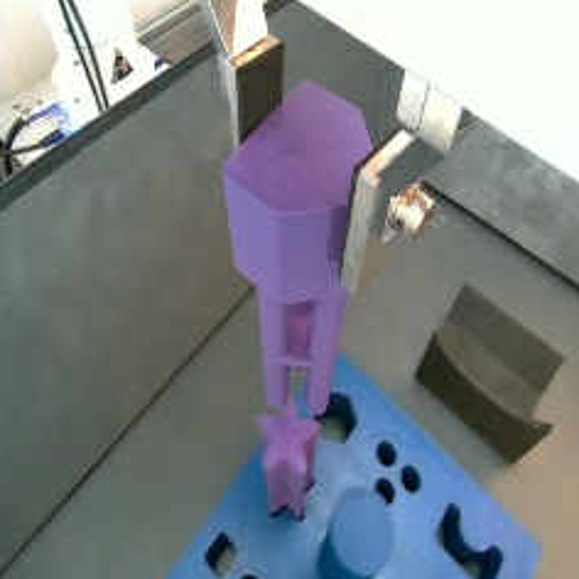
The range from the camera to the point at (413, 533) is 334 millimetres.
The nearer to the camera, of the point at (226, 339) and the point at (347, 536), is the point at (347, 536).
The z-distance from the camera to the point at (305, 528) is 335 millimetres.
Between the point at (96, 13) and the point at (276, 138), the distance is 490 millimetres.
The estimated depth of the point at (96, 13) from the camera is 495 millimetres.
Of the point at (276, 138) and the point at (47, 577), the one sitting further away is the point at (47, 577).
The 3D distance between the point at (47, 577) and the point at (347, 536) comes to 305 millimetres.
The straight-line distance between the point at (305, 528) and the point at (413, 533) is 94 millimetres.
